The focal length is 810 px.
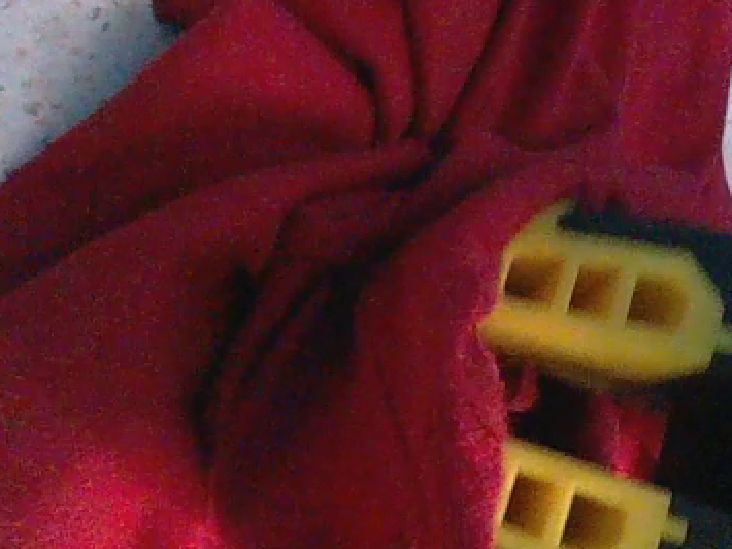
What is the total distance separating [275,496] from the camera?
13.3 centimetres

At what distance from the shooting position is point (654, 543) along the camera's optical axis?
127 mm

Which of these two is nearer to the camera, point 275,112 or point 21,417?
point 21,417

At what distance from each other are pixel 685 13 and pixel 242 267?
22.1 cm

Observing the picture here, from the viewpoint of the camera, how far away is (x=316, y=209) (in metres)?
0.140

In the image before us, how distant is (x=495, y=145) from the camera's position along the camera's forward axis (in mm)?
165

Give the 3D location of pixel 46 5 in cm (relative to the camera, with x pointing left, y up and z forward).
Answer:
(5.2, 4.4, 14.0)

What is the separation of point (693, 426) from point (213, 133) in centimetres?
11.1

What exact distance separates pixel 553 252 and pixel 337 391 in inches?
1.98

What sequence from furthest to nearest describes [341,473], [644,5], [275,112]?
[644,5] → [275,112] → [341,473]

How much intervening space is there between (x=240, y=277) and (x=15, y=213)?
36 millimetres

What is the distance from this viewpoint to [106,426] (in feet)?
0.426

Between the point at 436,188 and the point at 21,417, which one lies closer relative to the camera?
the point at 21,417

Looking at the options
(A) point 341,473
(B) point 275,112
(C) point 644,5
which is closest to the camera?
(A) point 341,473

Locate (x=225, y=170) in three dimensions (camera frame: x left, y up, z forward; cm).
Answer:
(2.4, 1.7, 14.1)

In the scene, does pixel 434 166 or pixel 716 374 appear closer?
pixel 716 374

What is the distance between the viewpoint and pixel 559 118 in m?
0.200

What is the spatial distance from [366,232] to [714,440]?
0.083m

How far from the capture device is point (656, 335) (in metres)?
0.141

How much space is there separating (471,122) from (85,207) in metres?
0.080

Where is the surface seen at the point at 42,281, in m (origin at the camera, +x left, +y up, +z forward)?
(0.048, -0.001, 0.124)

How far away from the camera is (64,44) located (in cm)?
14.2

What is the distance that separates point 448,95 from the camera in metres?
0.169
